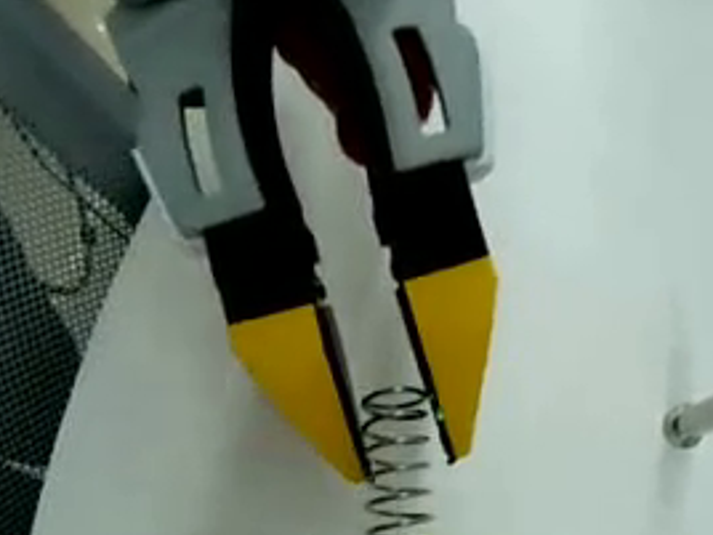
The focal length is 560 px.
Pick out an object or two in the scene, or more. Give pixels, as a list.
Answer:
- spring (397, 504)

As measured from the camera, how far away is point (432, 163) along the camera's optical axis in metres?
0.118

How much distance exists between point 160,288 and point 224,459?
7.4cm

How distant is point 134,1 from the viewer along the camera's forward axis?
0.381 feet

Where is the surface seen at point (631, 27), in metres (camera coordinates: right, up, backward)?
(0.155, 0.141, -0.275)

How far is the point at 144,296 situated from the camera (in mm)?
218

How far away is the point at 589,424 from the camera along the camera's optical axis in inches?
7.16

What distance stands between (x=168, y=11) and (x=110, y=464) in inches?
6.21

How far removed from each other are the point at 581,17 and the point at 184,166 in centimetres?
25.7

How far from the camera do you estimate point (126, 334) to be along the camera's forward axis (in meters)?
0.211

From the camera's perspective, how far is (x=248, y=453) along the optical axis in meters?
0.187

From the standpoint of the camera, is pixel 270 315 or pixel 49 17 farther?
pixel 49 17

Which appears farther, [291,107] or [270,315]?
[291,107]

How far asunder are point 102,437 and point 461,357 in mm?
148

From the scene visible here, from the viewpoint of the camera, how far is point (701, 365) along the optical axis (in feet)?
0.613

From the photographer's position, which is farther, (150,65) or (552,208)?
(552,208)

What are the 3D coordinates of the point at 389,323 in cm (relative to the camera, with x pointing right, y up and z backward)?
(1.2, -2.0, -20.5)

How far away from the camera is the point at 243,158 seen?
12.0 cm
